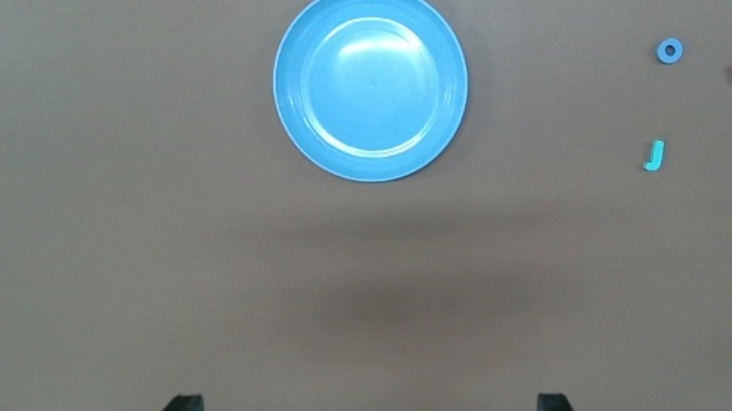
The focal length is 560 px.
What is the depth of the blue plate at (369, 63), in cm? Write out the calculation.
Physical size ≈ 19.7 cm
Edges: (273, 82), (466, 82)
Size in pixels = 466 − 273 = 193 px
Depth = focal length × physical size / size in pixels = 560 × 19.7 / 193 = 57.2 cm
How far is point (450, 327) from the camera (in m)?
0.638
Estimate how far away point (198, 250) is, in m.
0.631
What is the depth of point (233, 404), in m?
0.665
